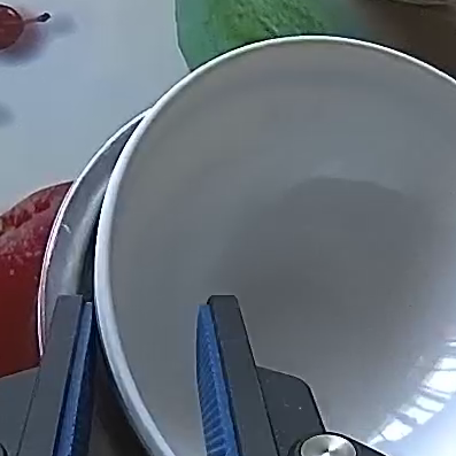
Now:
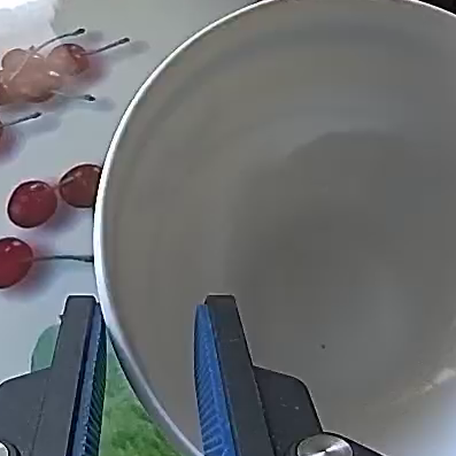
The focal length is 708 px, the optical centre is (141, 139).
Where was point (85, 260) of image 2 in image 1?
out of view
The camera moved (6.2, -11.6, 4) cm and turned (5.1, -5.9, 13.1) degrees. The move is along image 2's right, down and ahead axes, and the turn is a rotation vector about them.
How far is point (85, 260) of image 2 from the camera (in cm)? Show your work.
Same point in image 1: out of view, so can't triangulate
Depth ~ 24.1 cm
